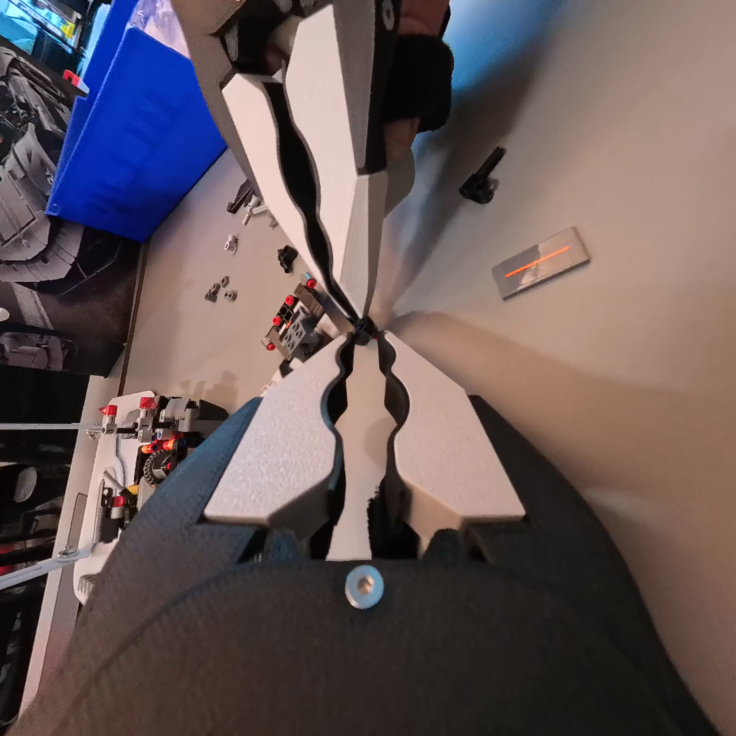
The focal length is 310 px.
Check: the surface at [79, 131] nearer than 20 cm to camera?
No
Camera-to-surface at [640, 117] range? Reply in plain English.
From the viewpoint of this photo, the surface at [640, 117] is 11.7 cm away.
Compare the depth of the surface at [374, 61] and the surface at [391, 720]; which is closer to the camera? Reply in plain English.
Between the surface at [374, 61] and the surface at [391, 720], the one closer to the camera is the surface at [391, 720].
